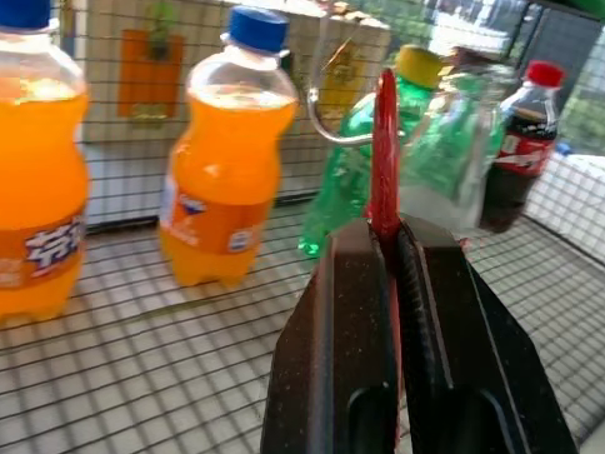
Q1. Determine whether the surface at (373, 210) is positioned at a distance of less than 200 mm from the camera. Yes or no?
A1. Yes

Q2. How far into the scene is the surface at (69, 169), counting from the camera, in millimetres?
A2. 223

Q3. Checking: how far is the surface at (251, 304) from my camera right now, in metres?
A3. 0.305

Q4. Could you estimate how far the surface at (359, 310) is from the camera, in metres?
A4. 0.065

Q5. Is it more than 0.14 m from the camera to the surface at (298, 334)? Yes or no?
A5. No

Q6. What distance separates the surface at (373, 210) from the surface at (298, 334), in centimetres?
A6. 3.2

